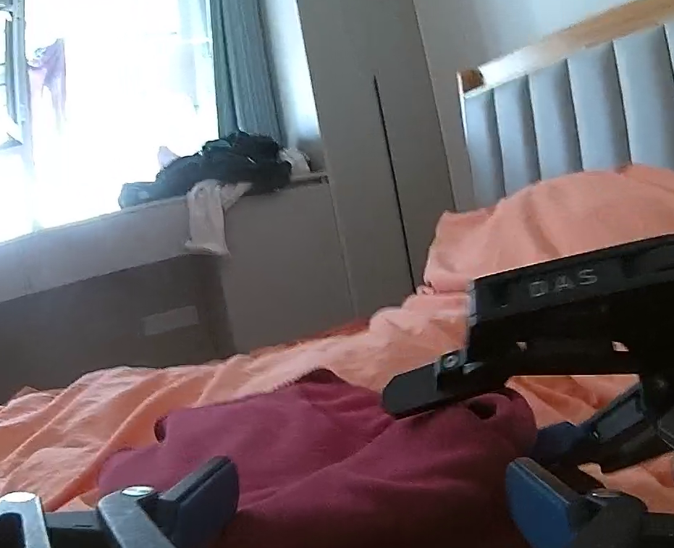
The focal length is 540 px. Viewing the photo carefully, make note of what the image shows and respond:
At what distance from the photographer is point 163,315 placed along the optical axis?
7.247 feet

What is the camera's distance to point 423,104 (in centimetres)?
212.5

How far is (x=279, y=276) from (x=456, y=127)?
908 millimetres

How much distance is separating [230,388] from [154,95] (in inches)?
92.42

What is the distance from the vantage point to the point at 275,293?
1.896 m

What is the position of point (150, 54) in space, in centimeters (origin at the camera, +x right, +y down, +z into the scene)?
(-96.9, -115.1, 253.5)

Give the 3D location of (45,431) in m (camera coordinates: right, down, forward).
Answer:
(-0.325, 0.163, 0.519)

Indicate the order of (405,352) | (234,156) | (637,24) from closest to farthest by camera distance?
1. (405,352)
2. (637,24)
3. (234,156)

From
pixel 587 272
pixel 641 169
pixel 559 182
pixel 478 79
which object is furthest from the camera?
pixel 478 79

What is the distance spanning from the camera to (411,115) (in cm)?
210.5

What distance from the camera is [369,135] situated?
2.042m

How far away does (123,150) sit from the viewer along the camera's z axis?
2.482 meters

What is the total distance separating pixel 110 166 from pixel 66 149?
0.241 meters

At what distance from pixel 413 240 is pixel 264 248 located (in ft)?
1.945

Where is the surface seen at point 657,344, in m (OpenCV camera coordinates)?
(0.098, 0.019, 0.144)

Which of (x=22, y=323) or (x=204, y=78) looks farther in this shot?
(x=204, y=78)

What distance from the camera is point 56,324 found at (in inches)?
79.42

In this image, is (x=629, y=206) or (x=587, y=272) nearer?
(x=587, y=272)

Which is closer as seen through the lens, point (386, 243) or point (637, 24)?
point (637, 24)

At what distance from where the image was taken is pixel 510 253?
745mm

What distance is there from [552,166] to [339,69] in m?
1.017

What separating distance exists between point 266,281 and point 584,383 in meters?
1.537

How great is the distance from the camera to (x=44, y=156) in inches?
88.60
